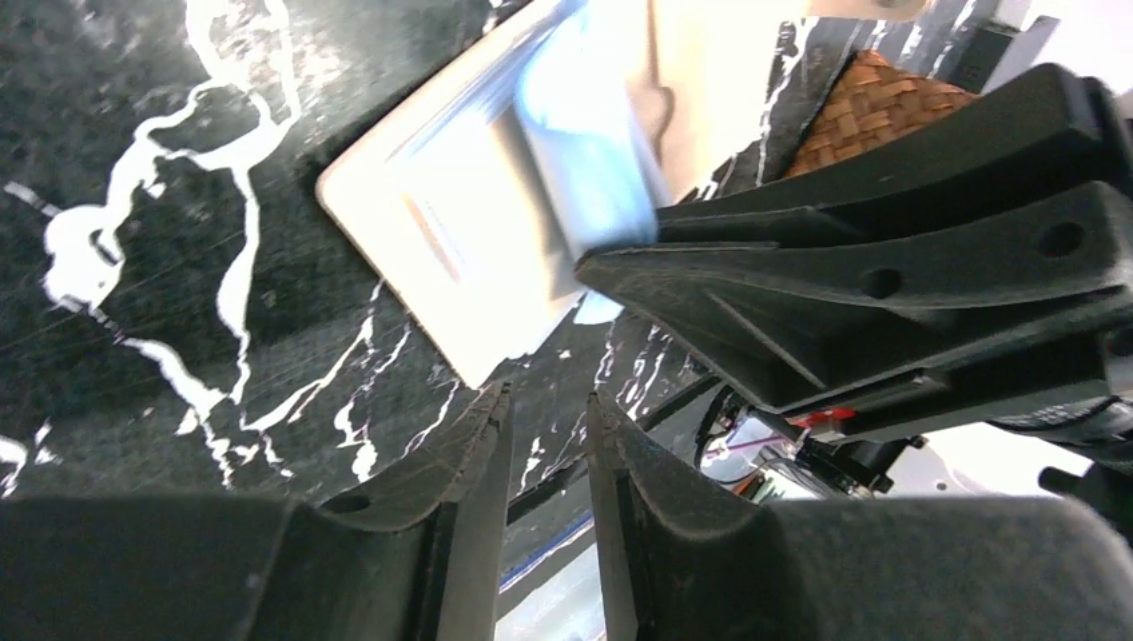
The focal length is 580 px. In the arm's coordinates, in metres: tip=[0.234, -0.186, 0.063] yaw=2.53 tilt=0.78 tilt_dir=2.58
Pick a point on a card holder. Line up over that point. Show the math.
Card holder: pixel (442, 241)
Where the gripper would land: (437, 301)
Offset right in the picture ≈ 0.005 m
Offset up in the picture ≈ 0.019 m
Picture right, in the arm's axes = (cos(yaw), sin(yaw)) = (cos(2.53), sin(2.53)) = (-0.819, 0.574)
Picture up, in the arm's axes = (-sin(yaw), cos(yaw)) = (-0.574, -0.819)
Move = offset right * picture right + offset up * picture up = 0.005 * (-0.819, 0.574) + 0.019 * (-0.574, -0.819) = (-0.015, -0.013) m
Target = tip + move = (0.234, -0.186) + (-0.015, -0.013) = (0.219, -0.199) m
Length of the move = sqrt((-0.015)^2 + (-0.013)^2) = 0.01985 m
Lined up before moving (within 0.02 m)? 0.01985 < 0.02, so yes
